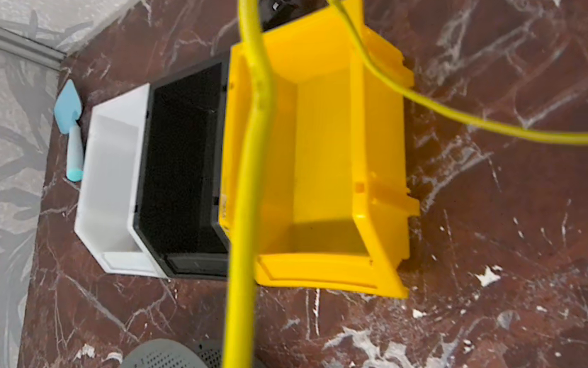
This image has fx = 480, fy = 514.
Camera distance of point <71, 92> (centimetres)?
74.2 cm

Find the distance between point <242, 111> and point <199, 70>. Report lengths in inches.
2.9 in

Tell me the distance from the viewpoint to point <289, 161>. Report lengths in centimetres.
42.4 cm

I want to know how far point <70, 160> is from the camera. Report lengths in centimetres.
66.8 cm

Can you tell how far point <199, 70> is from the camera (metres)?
0.422 m

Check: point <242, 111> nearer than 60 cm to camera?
yes

